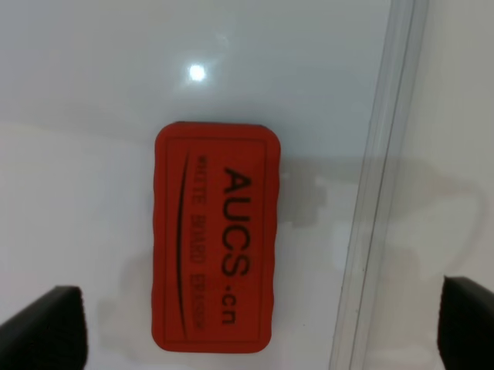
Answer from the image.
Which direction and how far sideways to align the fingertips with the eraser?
left: 1.6 cm
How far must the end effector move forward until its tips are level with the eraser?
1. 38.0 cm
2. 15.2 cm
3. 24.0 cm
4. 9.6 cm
4. 9.6 cm
